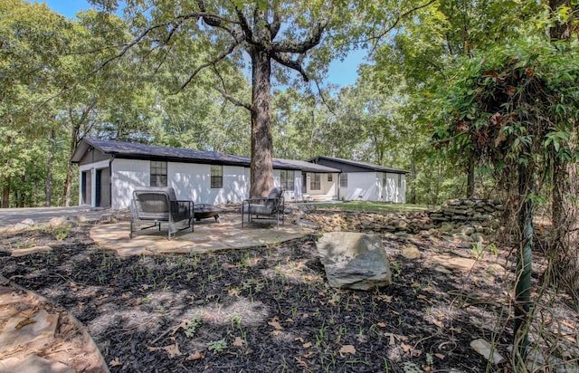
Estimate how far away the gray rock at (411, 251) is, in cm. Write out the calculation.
Edge pixels: (401, 254), (420, 254)
Actual size: about 29.3 cm
Apparent size = 420 - 401 = 19 px
Focal length: about 280 px
Depth = focal length * actual size / apparent size = 280 * 29.3 / 19 = 431.8 cm
